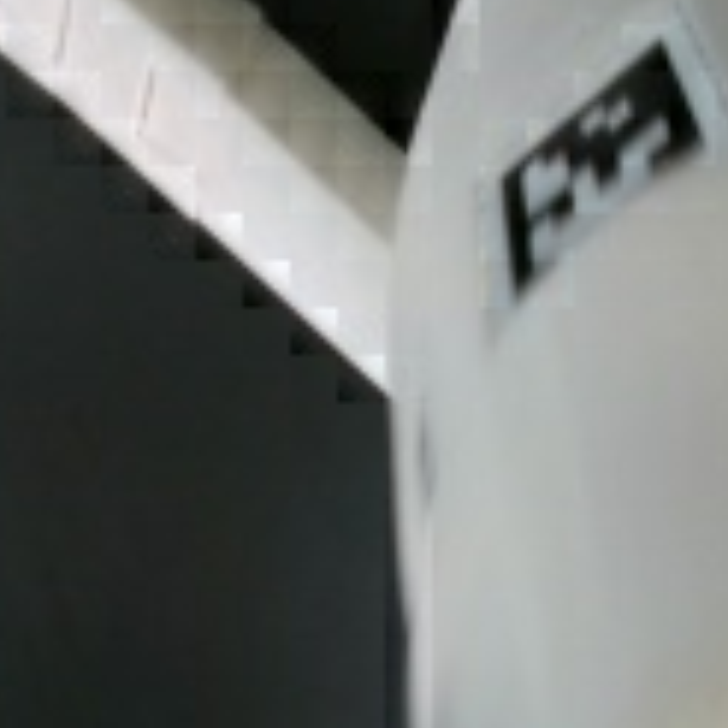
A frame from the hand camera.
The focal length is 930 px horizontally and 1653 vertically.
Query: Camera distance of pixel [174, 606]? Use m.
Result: Pixel [174, 606] lies at roughly 0.298 m from the camera.
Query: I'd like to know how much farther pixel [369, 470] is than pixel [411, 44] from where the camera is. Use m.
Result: Relative to the camera, pixel [369, 470] is deeper than pixel [411, 44] by 0.038 m.
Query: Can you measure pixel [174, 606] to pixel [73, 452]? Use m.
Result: distance from pixel [174, 606] to pixel [73, 452] is roughly 0.041 m
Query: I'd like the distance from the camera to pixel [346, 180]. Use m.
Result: The range from the camera to pixel [346, 180] is 0.219 m.
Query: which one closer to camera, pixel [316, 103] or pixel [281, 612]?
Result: Out of pixel [316, 103] and pixel [281, 612], closest to the camera is pixel [316, 103].
